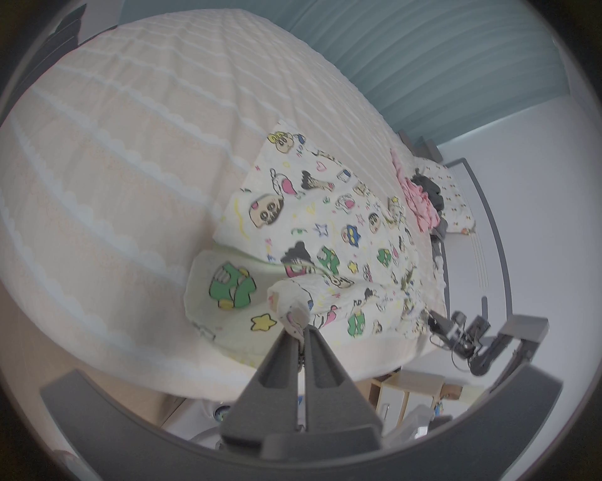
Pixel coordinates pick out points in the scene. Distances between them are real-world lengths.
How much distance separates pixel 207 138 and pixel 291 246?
175mm

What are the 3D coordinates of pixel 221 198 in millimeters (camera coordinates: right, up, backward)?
(-86, 46, -164)

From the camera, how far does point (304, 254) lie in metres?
0.21

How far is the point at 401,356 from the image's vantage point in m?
0.34

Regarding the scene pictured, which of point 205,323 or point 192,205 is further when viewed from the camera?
point 192,205

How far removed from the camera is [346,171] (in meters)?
0.31

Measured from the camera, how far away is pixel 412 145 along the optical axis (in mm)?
1373

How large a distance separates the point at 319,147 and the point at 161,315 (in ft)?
1.13

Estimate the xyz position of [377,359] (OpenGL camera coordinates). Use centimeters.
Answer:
(16.1, -24.8, -27.0)

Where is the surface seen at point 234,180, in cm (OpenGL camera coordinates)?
(-7.8, 7.1, -17.7)

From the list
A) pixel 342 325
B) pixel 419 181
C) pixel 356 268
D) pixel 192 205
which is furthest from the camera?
pixel 419 181

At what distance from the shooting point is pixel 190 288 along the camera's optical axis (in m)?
0.13

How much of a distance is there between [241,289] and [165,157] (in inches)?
6.58

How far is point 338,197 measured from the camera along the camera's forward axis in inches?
11.13

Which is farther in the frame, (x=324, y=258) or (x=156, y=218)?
(x=324, y=258)

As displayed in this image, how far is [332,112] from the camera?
0.41 m

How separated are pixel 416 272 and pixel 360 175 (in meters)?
0.34

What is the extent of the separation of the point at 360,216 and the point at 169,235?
32.0cm

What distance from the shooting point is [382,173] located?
1.638 ft

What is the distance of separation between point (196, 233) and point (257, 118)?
210mm

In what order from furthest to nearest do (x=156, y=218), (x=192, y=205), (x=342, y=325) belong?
(x=342, y=325)
(x=192, y=205)
(x=156, y=218)

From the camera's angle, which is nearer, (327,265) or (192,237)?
(192,237)

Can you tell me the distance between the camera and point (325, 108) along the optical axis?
38.5cm
